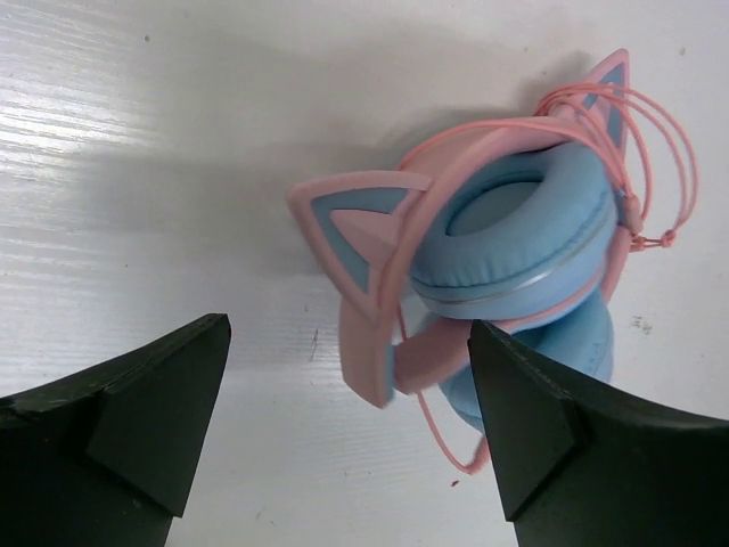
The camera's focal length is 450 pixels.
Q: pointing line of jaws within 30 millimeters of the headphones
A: nope
